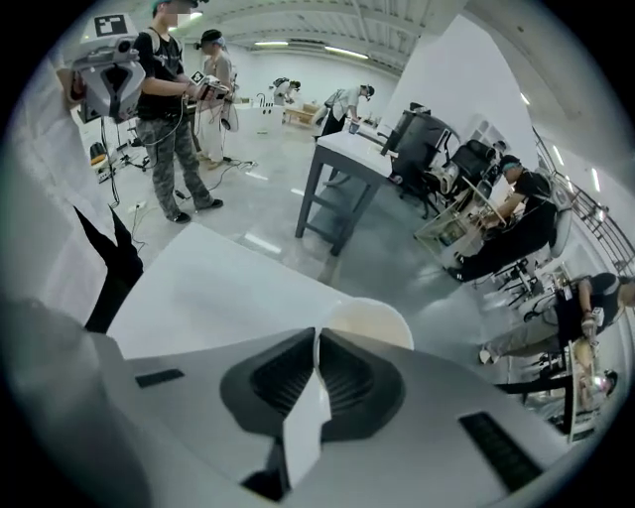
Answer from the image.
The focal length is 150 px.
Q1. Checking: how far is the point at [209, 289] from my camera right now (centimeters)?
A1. About 18.4 centimeters.

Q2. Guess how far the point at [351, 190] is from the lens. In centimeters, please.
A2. About 112.7 centimeters.

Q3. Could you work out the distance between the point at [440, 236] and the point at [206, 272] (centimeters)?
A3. About 194.3 centimeters.

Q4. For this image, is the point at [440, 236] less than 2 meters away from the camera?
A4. Yes.

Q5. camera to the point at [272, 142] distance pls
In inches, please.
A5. About 92.7 inches.

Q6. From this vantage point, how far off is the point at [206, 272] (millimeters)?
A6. About 195 millimeters.

